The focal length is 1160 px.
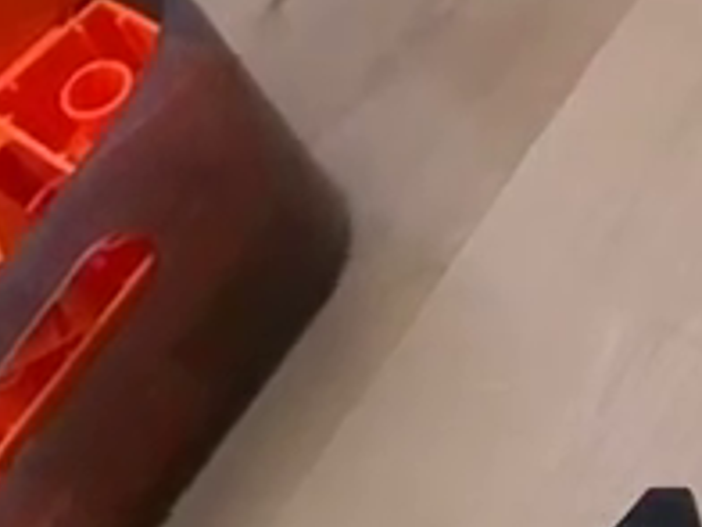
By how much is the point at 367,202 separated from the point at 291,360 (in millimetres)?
39

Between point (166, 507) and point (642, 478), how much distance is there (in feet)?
0.34

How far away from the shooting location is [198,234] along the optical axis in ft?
0.73

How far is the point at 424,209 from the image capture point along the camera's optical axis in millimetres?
260

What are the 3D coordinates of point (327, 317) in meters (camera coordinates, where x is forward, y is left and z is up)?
(0.261, 0.004, -0.012)

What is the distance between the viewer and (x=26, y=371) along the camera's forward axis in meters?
0.21

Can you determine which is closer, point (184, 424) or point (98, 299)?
point (98, 299)

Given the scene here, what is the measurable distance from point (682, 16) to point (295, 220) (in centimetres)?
9.4

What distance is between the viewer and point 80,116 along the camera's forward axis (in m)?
0.22

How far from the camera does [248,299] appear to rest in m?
0.24

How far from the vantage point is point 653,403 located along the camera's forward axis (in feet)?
0.72

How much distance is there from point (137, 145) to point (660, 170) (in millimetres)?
104

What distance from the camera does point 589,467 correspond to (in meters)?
0.22

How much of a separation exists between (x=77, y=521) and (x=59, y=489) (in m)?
0.01

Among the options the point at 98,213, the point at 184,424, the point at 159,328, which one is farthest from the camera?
the point at 184,424

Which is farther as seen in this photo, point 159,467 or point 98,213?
point 159,467

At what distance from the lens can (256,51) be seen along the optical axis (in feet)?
0.98

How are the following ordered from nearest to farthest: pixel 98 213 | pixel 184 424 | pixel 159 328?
pixel 98 213
pixel 159 328
pixel 184 424

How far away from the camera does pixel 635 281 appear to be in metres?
0.23

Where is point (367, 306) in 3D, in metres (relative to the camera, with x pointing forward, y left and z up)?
(0.257, -0.004, -0.010)

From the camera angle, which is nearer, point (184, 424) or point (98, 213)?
point (98, 213)

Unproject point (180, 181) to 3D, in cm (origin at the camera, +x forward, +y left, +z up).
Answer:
(21.3, 2.8, 1.4)

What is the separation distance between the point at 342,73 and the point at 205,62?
3.15 inches
